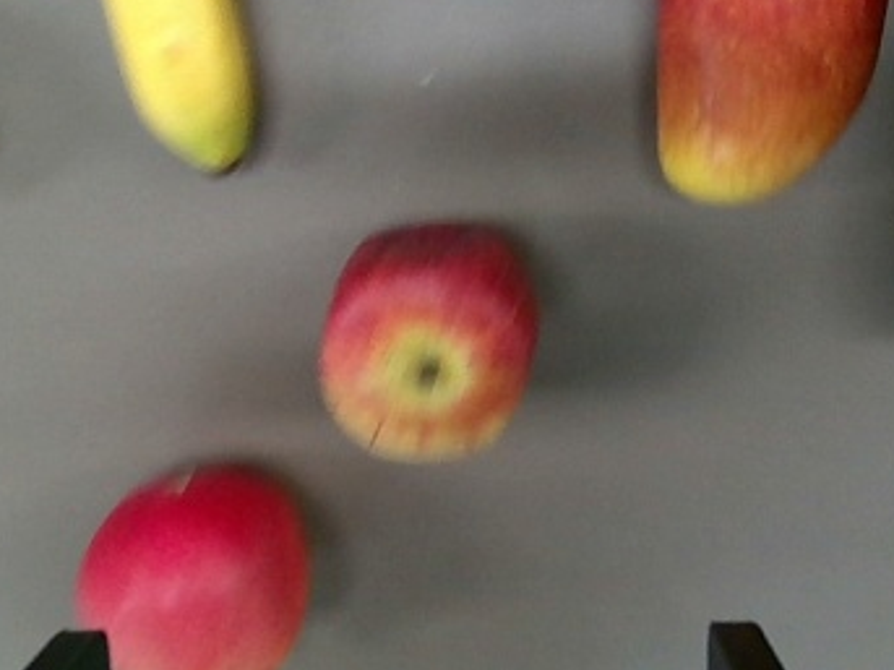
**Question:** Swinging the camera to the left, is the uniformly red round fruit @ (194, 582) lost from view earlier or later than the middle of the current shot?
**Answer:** later

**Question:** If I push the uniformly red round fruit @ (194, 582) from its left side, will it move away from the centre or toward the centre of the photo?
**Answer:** toward the centre

